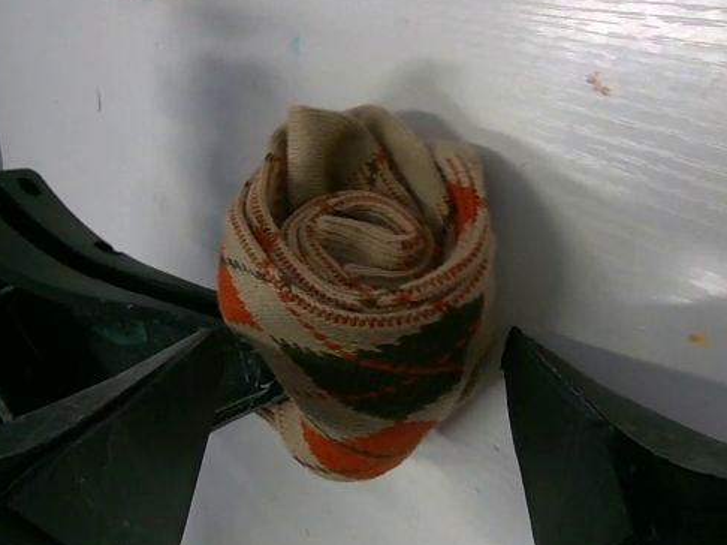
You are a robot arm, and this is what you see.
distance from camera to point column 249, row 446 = 26.9 cm
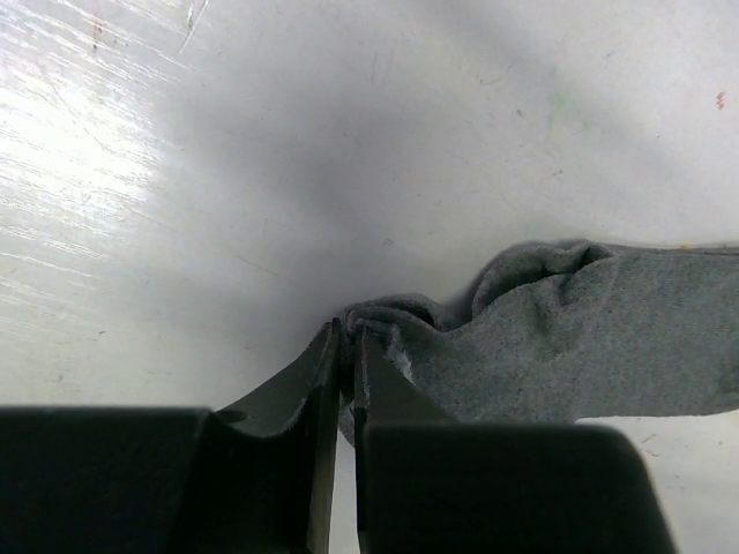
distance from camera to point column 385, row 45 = 11.8 cm
